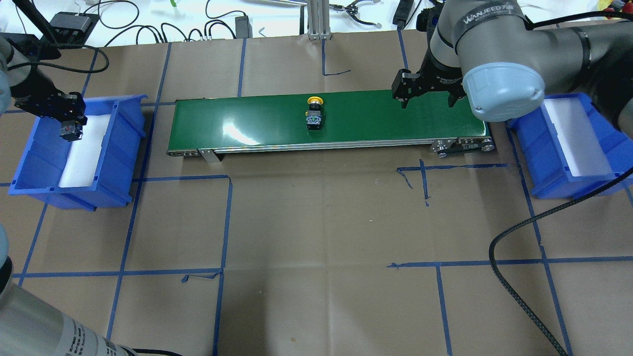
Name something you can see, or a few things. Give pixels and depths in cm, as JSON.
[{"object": "aluminium frame post", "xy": [319, 29], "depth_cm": 103.8}, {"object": "black power adapter", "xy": [244, 28], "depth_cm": 120.9}]
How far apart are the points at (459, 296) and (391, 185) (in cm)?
29.1
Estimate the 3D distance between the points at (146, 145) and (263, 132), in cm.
34.5
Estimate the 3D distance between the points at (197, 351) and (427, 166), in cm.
67.8
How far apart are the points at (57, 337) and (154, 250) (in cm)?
49.3
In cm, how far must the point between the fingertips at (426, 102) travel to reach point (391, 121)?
17.6
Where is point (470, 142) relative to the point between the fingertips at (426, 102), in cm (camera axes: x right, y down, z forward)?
15.3, 6.4, 14.8
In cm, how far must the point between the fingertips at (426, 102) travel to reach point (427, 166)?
23.2
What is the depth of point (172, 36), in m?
1.209
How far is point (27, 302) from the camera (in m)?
0.335
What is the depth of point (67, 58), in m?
1.104
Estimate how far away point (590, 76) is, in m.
0.376
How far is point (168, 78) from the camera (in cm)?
104.3
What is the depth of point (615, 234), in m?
0.787
